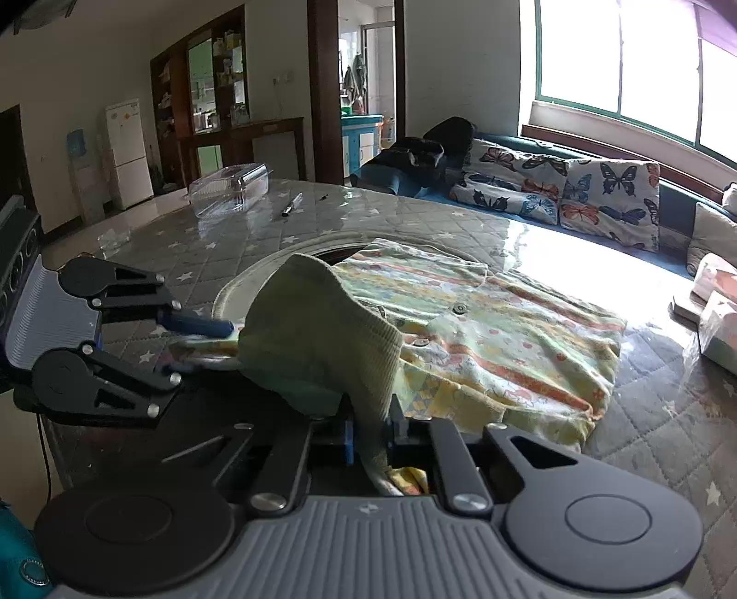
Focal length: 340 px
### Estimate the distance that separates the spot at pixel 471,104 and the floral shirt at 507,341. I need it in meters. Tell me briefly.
Straight line: 2.05 m.

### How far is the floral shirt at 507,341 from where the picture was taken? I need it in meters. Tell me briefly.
0.29 m from the camera.

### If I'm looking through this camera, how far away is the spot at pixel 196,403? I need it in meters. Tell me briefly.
0.23 m from the camera.

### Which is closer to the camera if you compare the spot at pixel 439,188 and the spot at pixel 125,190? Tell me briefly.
The spot at pixel 439,188 is closer to the camera.

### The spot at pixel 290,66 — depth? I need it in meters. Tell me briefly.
2.22 m.

